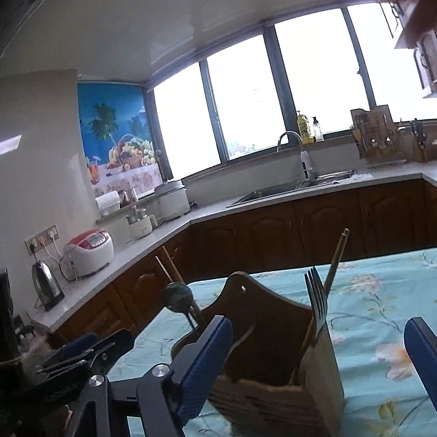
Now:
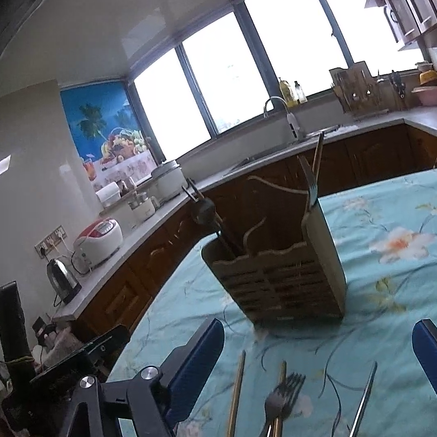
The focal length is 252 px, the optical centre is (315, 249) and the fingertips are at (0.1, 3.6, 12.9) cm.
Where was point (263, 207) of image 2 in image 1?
[253, 312]
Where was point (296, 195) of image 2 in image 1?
[297, 309]
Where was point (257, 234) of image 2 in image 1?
[241, 349]
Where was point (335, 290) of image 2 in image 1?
[329, 421]
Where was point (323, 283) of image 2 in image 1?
[316, 423]
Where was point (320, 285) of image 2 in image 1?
[312, 423]
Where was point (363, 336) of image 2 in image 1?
out of view
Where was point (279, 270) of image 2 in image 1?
[265, 401]
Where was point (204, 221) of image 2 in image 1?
[176, 309]
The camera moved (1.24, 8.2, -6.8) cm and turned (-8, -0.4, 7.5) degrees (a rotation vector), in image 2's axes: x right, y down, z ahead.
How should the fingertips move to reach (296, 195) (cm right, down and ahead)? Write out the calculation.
Same point in image 1: (297, 309)
Lens distortion: small
Corrected for the turn = (297, 309) rotated by (8, 0.4, -7.5) degrees = (305, 275)
Parallax in y = 275 - 195 = 80 px
Pixels from centre = 275 - 249 = 26 px
Depth = (focal length * move down - pixels from centre * move ahead) / parallax = (252 * 8.2 - 26 * (-6.8)) / 80 = (2066.4 - (-176.8)) / 80 = 2243.2 / 80 = 28.0 cm
Right of the camera: about -2.1 cm
Down from the camera: about -6.2 cm
Offset = (right, down, depth) - fingertips = (-2.1, -6.2, 28.0) - (0.1, 3.6, 12.9) = (-2.2, -9.8, 15.1) cm
Is that point where the fingertips would close? no
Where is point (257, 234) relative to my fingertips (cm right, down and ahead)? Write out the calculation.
Same point in image 1: (241, 349)
Lens distortion: too large to triangulate
Depth: about 26.9 cm
Right of the camera = (x - centre x) * depth / focal length = (257 - 315) * 26.9 / 252 = -6.2 cm
Down from the camera = (y - centre y) * depth / focal length = (234 - 249) * 26.9 / 252 = -1.6 cm
Offset = (right, down, depth) - fingertips = (-6.2, -1.6, 26.9) - (0.1, 3.6, 12.9) = (-6.3, -5.2, 14.0) cm
Is that point where the fingertips would close? no
